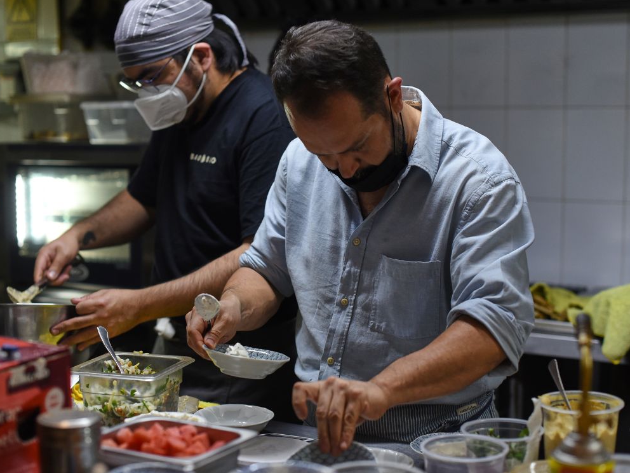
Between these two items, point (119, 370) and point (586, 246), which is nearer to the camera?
point (119, 370)

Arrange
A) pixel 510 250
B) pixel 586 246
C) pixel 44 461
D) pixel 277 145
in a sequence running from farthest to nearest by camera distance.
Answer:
pixel 586 246, pixel 277 145, pixel 510 250, pixel 44 461

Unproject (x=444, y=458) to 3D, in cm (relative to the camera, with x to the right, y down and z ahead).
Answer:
(21, 35, 131)

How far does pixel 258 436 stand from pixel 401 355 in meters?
0.36

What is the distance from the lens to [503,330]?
60.8 inches

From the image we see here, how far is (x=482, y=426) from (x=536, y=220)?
1.99 meters

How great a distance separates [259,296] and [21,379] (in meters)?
0.79

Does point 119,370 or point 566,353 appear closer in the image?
point 119,370

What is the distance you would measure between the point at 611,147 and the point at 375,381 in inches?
81.8

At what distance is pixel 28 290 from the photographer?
7.70 feet

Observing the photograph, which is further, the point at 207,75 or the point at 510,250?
the point at 207,75

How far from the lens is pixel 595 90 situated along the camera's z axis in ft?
10.3

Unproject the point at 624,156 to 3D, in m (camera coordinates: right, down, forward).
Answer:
(1.17, -0.30, 3.12)

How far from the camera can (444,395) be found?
1.55 metres

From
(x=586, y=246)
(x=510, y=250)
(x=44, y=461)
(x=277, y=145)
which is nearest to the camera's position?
(x=44, y=461)

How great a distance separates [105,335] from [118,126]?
68.3 inches

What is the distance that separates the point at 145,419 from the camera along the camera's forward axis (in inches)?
55.8

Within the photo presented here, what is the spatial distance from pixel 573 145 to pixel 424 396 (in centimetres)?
199

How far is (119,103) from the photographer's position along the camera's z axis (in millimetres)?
3383

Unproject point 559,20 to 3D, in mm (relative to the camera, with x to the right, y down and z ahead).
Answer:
(940, -828, 3176)

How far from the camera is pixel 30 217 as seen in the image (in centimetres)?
360

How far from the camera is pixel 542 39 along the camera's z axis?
3.21 metres

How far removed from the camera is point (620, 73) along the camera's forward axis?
122 inches
